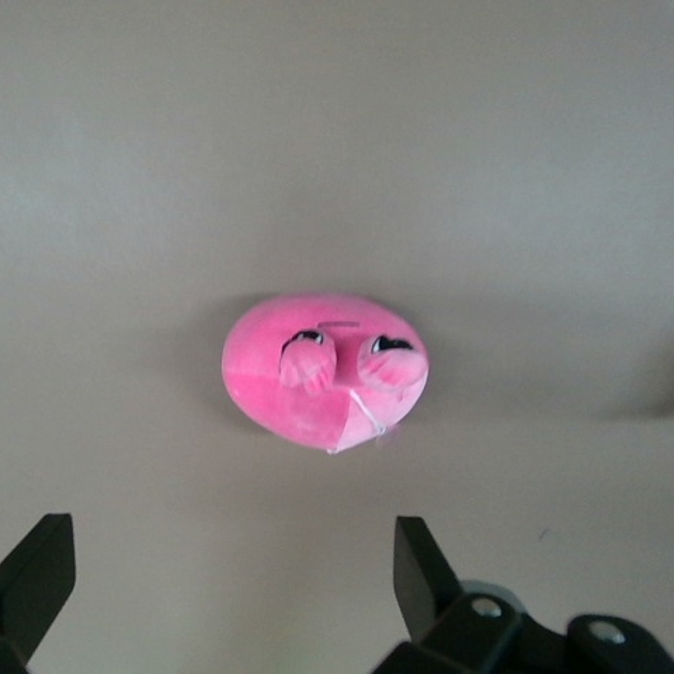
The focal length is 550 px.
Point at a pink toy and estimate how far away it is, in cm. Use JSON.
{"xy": [323, 371], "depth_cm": 42.1}
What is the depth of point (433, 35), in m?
0.536
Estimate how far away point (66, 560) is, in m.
0.149
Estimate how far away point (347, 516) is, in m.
0.625
